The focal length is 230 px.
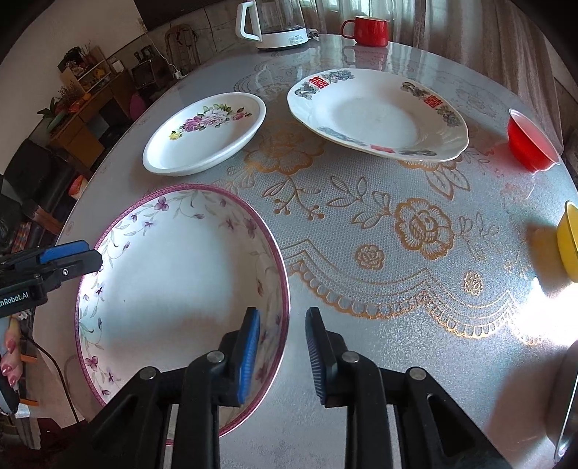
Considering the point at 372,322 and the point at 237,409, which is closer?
the point at 237,409

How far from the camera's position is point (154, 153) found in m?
0.23

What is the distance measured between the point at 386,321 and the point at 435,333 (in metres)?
0.04

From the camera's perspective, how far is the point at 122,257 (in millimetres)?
177

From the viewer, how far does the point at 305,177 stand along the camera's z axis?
0.652 ft

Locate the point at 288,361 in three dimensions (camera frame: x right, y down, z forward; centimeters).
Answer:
(0.0, 8.0, 12.7)

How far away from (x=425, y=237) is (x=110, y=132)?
3328 mm

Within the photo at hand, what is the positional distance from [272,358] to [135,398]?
76 mm

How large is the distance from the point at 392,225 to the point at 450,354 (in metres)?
0.11

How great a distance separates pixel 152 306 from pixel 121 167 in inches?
9.78

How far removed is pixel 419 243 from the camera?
15.7cm

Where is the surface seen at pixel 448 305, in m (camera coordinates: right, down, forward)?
(0.119, 0.049, 0.131)

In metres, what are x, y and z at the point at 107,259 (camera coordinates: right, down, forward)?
(-0.181, 0.021, 0.171)

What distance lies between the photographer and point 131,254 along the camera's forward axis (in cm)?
17.9

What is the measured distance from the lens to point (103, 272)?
167 mm

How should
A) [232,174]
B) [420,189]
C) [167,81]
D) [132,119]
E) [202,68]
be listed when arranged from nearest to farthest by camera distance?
1. [420,189]
2. [232,174]
3. [202,68]
4. [167,81]
5. [132,119]

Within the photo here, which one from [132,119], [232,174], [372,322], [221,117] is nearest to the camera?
[372,322]

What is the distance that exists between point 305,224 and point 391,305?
8.9 centimetres

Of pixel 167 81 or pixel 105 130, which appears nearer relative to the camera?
pixel 167 81

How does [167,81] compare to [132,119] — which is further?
[132,119]

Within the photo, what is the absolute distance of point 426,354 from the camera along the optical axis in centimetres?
11.7

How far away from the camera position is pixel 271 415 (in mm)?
110

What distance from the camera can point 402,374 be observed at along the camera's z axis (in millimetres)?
63
